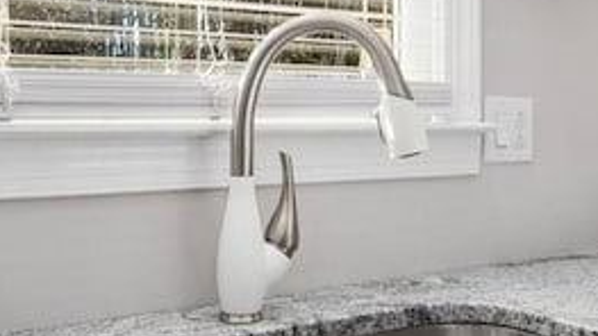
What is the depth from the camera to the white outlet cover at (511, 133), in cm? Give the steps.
Opposite edges: (508, 96), (508, 163)
True span across the view ~ 12.0 cm
Span in pixels = 163 - 96 = 67 px
Focal length ~ 710 px
Depth = focal length * true span / span in pixels = 710 * 12.0 / 67 = 127.2 cm
